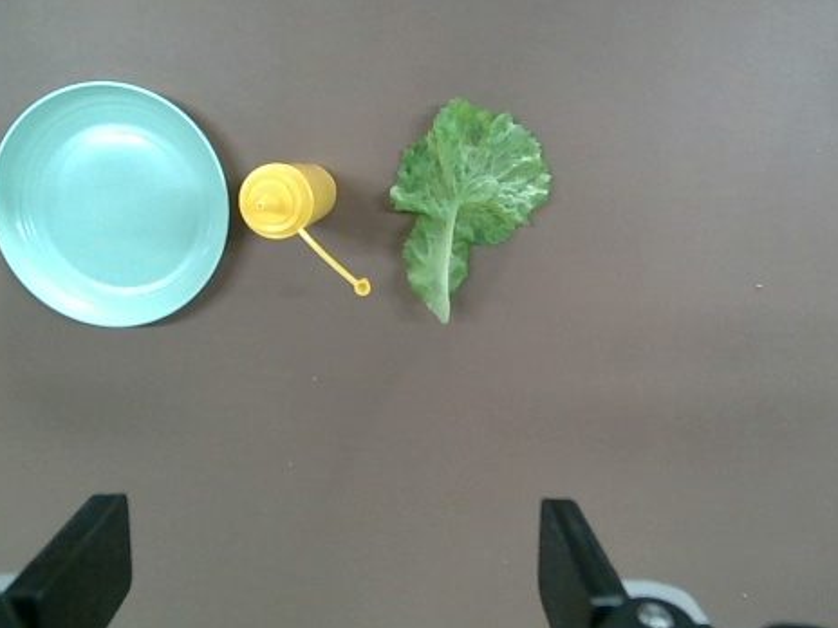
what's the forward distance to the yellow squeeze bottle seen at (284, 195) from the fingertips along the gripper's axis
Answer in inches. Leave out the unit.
10.9

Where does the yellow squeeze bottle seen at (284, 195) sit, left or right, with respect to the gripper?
left

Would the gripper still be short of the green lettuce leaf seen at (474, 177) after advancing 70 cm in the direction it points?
No.

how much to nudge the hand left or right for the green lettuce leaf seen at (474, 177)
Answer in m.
0.083 right

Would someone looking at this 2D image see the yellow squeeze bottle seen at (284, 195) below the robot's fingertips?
No.

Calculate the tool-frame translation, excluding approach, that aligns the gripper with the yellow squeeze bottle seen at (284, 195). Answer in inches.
2.0 left, 2.7 up

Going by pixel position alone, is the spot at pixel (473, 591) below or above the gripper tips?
Below.

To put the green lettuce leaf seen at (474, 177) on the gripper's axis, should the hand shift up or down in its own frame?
up

